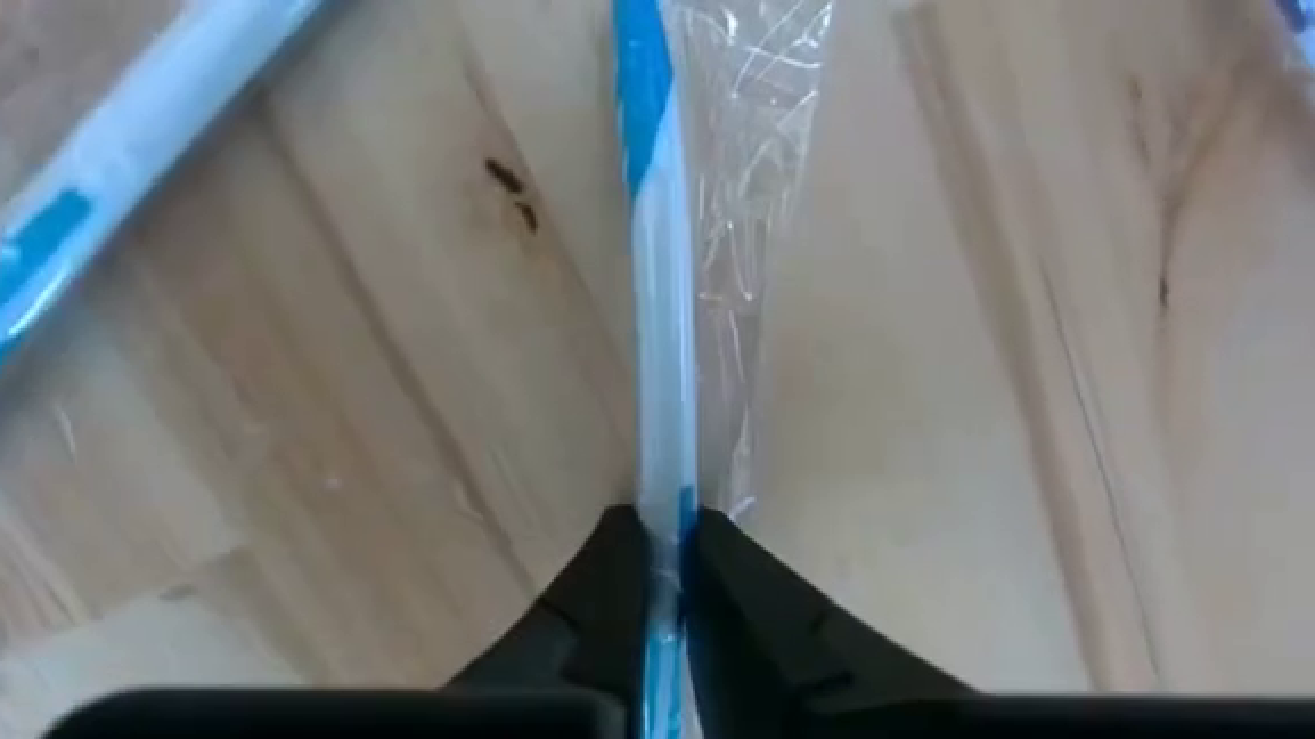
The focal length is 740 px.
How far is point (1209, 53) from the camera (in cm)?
9.5
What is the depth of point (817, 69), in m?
0.093
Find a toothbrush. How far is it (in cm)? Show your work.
Pixel: (176, 87)
Opposite edges: (9, 202), (84, 265)
Apparent size = sqrt((84 - 9)^2 + (265 - 202)^2) = 98 px
True size ≈ 1.1 cm
Distance = focal length * true size / apparent size = 740 * 1.1 / 98 = 8.3 cm
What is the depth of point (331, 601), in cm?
11.2
